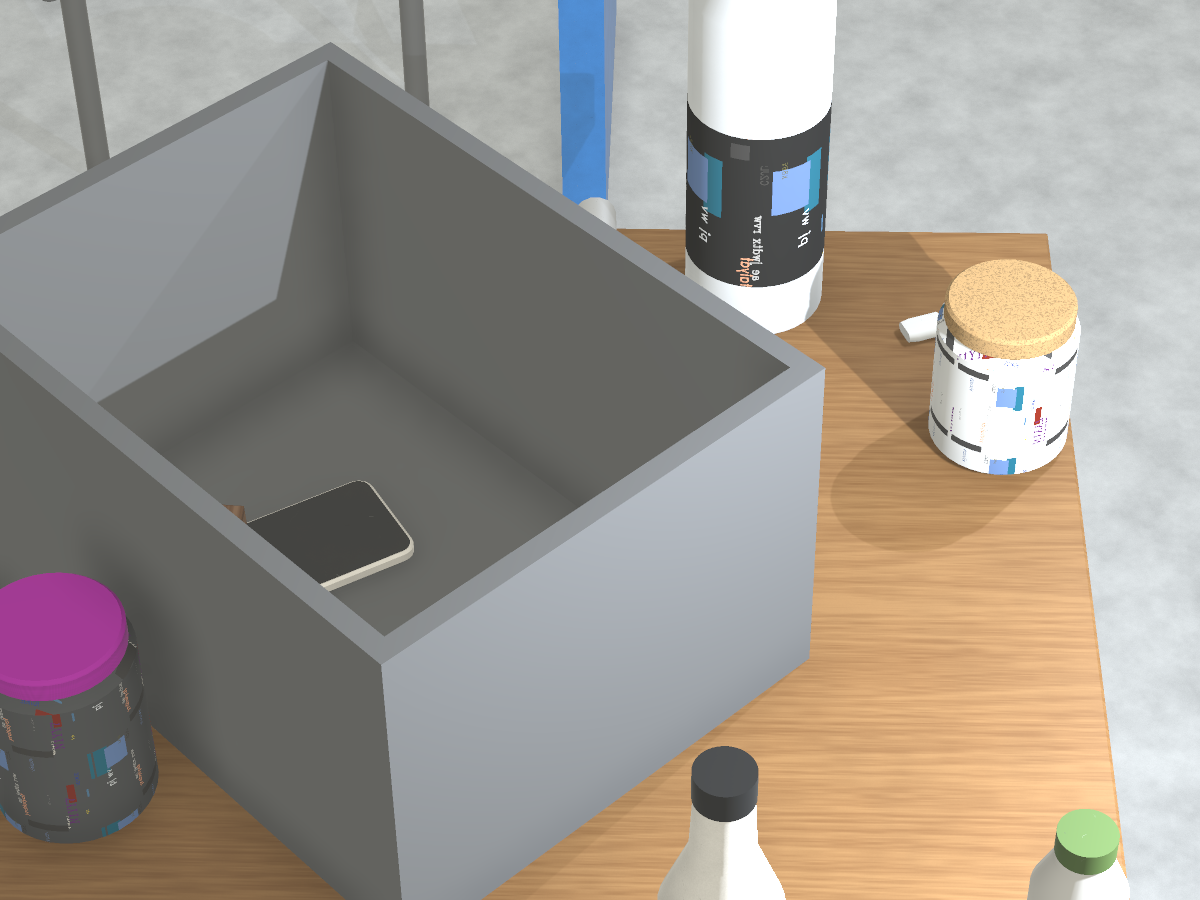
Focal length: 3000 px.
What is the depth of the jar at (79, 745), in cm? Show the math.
Real size ≈ 14.5 cm
Opposite edges: (79, 575), (79, 842)
Size in the image = 842 − 575 = 267 px
Depth = focal length × real size ÷ size in the image = 3000 × 14.5 ÷ 267 = 162.9 cm
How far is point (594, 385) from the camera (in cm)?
170.1
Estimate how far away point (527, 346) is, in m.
1.736
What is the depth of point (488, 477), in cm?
180.3
